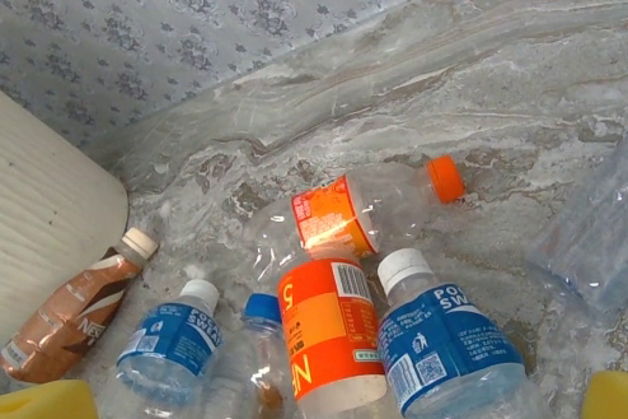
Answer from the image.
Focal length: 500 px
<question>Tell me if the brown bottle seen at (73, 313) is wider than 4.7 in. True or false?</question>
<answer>false</answer>
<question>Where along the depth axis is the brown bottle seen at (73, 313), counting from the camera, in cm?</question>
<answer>Its depth is about 44.3 cm.</answer>
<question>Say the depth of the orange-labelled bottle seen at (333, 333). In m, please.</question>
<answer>I'd estimate 0.275 m.</answer>
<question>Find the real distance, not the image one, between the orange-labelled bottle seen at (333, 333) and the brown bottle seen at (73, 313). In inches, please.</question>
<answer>I'd say 11.4 in.</answer>
